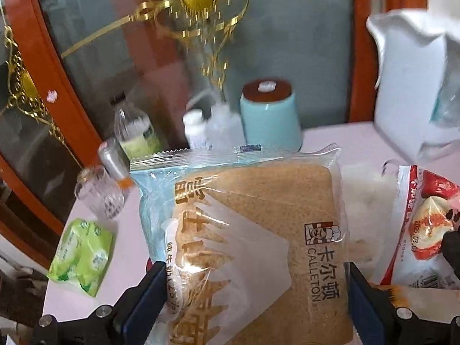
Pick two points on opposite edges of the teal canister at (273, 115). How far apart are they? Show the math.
Physical span ≈ 9.4 cm
Opposite edges: (242, 121), (296, 111)
Span in the image = √((296 - 242)² + (121 - 111)²) = 55 px
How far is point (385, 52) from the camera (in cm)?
30.5
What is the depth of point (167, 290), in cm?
10.2
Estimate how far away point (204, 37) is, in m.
0.333
